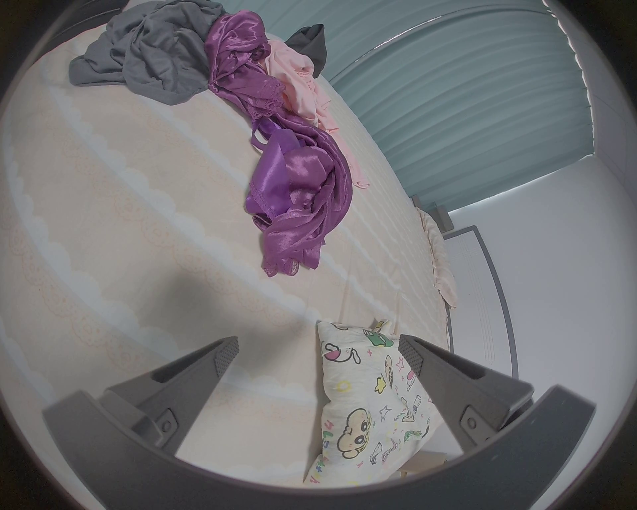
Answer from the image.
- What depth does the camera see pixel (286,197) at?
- 0.156 m
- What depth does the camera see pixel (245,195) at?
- 0.156 m
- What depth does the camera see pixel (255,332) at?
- 0.125 m
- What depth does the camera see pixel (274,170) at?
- 0.138 m
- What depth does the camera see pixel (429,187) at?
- 1.414 m
